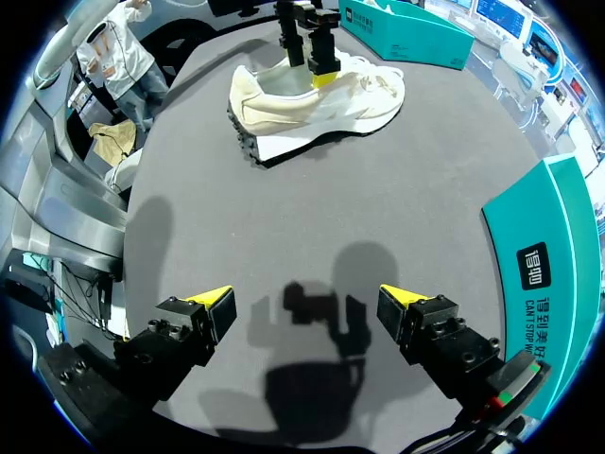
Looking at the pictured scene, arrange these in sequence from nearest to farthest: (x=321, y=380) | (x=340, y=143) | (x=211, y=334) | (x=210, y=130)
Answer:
(x=211, y=334) < (x=321, y=380) < (x=340, y=143) < (x=210, y=130)

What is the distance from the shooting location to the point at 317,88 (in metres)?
0.196

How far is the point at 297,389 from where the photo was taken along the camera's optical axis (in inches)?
6.64

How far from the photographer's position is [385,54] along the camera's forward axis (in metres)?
0.339

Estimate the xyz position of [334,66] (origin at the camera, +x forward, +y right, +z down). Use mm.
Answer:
(165, 29, -158)

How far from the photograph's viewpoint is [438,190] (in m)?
0.232

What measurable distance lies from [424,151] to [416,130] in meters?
0.046

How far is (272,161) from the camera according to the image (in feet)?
0.897

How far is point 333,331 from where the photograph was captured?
191 millimetres

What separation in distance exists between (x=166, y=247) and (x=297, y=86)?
295 millimetres

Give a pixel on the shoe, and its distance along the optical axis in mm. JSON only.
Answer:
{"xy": [312, 105], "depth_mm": 209}

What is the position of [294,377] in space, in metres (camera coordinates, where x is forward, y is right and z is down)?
(0.175, -0.014, 0.184)

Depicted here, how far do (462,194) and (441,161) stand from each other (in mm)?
60

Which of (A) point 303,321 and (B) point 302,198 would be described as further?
(B) point 302,198

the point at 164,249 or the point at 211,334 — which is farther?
the point at 164,249

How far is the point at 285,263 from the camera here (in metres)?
0.223

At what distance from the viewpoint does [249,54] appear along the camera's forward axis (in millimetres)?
430

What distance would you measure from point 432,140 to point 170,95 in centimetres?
67.8
